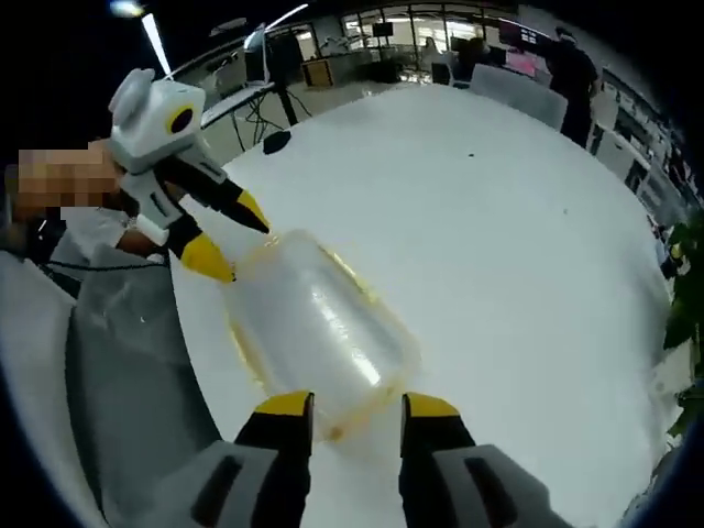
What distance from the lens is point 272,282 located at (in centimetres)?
28.4

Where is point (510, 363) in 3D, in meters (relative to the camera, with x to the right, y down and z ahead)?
(0.163, 0.086, 0.188)

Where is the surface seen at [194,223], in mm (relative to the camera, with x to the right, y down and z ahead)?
(-126, -45, 148)

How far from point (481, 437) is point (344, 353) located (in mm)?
165

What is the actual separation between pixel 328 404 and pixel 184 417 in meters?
0.193

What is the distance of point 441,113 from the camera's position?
49.2cm

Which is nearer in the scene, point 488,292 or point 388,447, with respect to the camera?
point 388,447

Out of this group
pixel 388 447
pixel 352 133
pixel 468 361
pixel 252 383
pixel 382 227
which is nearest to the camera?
pixel 388 447

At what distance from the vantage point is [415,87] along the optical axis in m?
0.672

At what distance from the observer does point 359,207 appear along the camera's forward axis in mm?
328

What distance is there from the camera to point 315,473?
0.164 m

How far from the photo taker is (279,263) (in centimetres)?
29.8

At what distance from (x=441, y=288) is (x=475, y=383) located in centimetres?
11.0

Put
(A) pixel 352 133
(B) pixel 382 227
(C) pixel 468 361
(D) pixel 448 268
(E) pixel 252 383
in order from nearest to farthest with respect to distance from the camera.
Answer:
1. (C) pixel 468 361
2. (E) pixel 252 383
3. (D) pixel 448 268
4. (B) pixel 382 227
5. (A) pixel 352 133

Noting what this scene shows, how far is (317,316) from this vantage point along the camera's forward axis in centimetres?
25.1

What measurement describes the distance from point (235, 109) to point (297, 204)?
0.525m

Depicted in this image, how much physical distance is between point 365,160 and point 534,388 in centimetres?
44.0

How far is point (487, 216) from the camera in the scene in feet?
0.937

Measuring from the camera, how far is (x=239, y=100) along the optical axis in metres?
0.497

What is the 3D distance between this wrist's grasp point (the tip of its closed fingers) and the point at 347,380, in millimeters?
95

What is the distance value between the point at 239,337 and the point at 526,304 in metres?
0.345

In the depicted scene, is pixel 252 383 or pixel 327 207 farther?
pixel 327 207

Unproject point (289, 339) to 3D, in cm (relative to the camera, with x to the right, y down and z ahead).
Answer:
(-6.9, 6.5, 24.2)

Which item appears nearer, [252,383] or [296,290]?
[252,383]

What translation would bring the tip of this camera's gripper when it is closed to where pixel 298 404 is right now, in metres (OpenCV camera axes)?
(-0.035, 0.000, -0.038)

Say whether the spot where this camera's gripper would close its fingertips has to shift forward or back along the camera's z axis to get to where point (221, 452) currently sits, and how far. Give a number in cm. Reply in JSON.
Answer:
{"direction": "back", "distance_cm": 8.2}

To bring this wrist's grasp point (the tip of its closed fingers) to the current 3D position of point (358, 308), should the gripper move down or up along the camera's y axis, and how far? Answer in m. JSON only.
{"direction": "up", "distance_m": 0.025}
